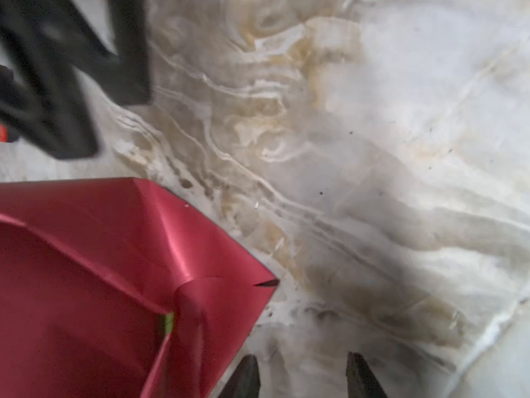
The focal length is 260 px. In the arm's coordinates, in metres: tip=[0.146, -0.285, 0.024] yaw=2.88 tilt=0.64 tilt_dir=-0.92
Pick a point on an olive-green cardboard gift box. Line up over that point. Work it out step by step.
Olive-green cardboard gift box: at (168, 325)
Going straight down, the gripper lands at: (320, 352)
Gap right in the image ≈ -0.073 m
Gap up in the image ≈ 0.002 m
Image right, in the arm's axes = (cos(yaw), sin(yaw)) = (cos(2.88), sin(2.88)) = (-0.966, 0.259)
Image up, in the arm's axes = (-sin(yaw), cos(yaw)) = (-0.259, -0.966)
Move = gap right × image right + gap up × image up = -0.073 × (-0.966, 0.259) + 0.002 × (-0.259, -0.966) = (0.070, -0.021) m
Goal = tip + move = (0.146, -0.285) + (0.070, -0.021) = (0.216, -0.306) m
Length of the move = √(0.070² + (-0.021)²) = 0.073 m
Lined up before the move (within 0.02 m)? 0.073 ≥ 0.02, so no
